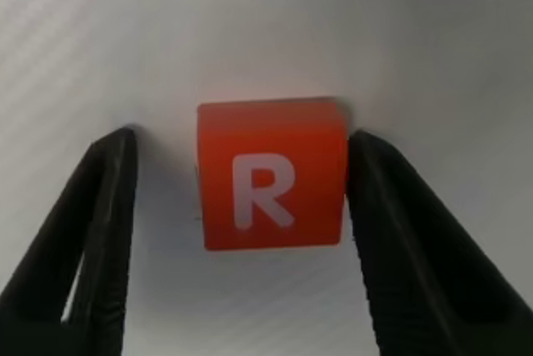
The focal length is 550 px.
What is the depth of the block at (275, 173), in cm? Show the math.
Real span ≈ 2.9 cm
Edge pixels: (200, 177), (345, 171)
Span in the image = √((345 - 200)² + (177 - 171)²) = 145 px
Depth = focal length · real span / span in the image = 550 · 2.9 / 145 = 11.0 cm
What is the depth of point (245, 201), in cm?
11.2
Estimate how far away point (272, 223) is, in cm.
11.5
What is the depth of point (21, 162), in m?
0.125
